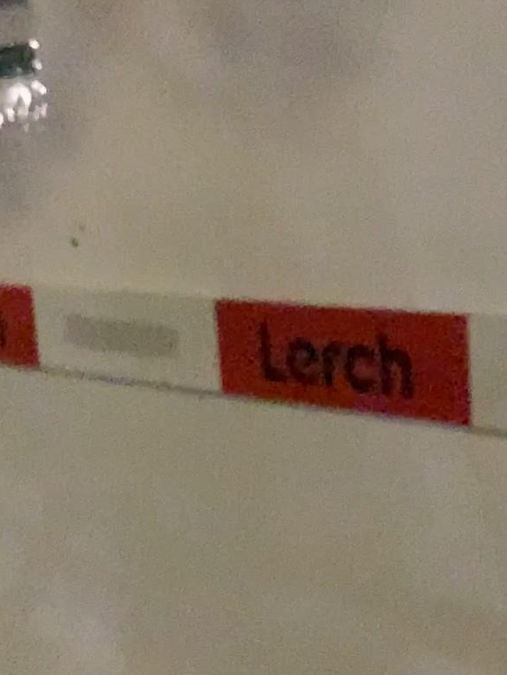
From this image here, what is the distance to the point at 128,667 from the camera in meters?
2.52

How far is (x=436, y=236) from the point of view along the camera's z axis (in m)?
1.84

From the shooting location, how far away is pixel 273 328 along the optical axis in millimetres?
2080

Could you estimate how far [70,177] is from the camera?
2.43 metres

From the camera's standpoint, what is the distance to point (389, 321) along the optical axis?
1906mm

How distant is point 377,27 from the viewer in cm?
187

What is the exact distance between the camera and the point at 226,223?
2.15 meters

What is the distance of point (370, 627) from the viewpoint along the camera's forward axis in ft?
6.69

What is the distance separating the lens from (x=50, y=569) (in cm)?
268
